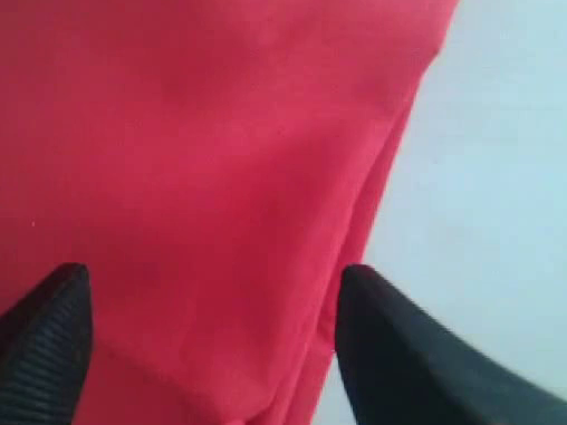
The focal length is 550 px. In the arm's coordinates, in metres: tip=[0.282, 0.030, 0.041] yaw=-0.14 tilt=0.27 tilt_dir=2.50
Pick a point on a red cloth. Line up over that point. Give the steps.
Red cloth: at (159, 95)
Going straight down, the gripper lands at: (251, 229)
Gap right in the picture ≈ -0.030 m
Gap up in the picture ≈ 0.039 m
Picture right, in the arm's axes = (cos(yaw), sin(yaw)) = (cos(-0.14), sin(-0.14)) = (0.990, -0.140)
Picture up, in the arm's axes = (-sin(yaw), cos(yaw)) = (0.140, 0.990)
Move = gap right × picture right + gap up × picture up = -0.030 × (0.990, -0.140) + 0.039 × (0.140, 0.990) = (-0.024, 0.043) m
Goal = tip + move = (0.282, 0.030) + (-0.024, 0.043) = (0.258, 0.073) m
Length of the move = √((-0.024)² + 0.043²) = 0.049 m
Lined up before the move (within 0.02 m)? 0.049 ≥ 0.02, so no
